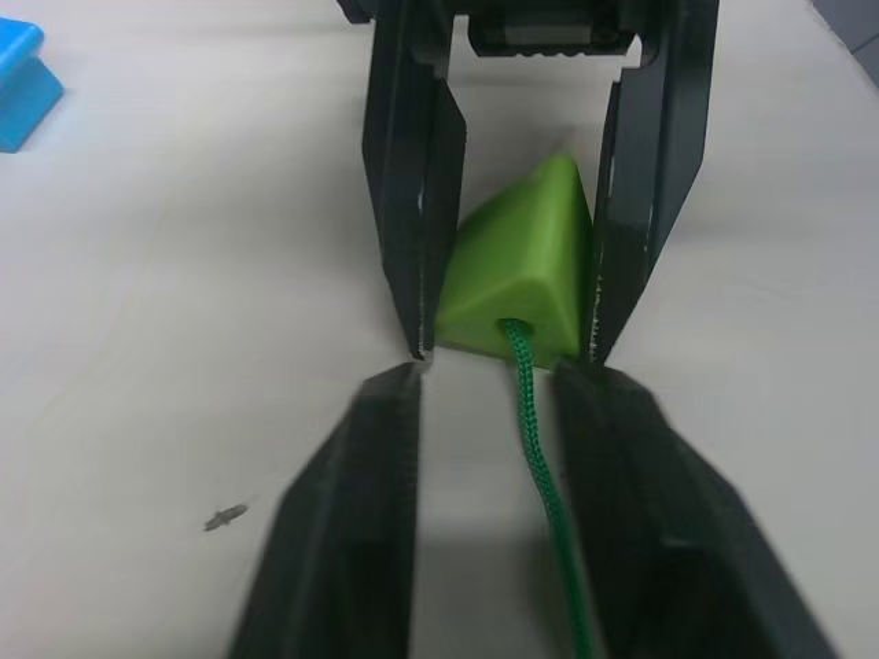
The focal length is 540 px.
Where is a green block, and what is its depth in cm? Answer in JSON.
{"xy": [519, 247], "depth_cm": 9.4}
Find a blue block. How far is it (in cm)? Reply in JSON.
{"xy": [32, 89], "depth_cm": 15.1}
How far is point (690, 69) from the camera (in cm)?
8.7
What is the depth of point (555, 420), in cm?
9.9
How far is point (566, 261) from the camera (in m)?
0.094
